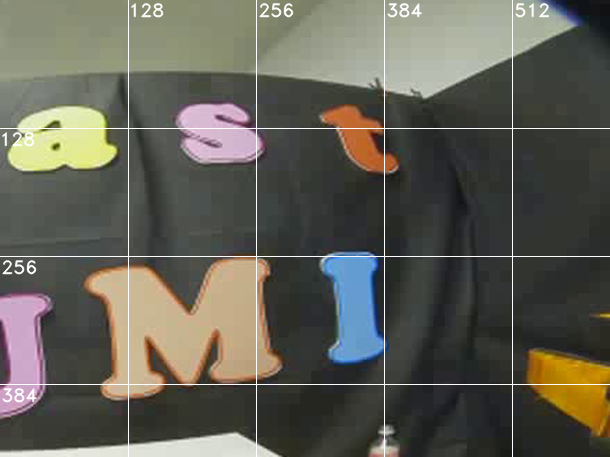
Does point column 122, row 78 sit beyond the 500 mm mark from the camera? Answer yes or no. yes
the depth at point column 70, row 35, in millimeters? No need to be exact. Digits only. 1695
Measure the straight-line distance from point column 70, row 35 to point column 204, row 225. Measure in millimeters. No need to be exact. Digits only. 1543
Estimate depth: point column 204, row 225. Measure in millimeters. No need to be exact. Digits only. 849
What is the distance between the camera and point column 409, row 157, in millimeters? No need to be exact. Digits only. 1098
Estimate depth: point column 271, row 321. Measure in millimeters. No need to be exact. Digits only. 854
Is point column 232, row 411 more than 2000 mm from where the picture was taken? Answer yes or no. no
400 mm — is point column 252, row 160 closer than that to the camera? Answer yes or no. no
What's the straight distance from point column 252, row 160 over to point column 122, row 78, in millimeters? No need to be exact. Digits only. 346
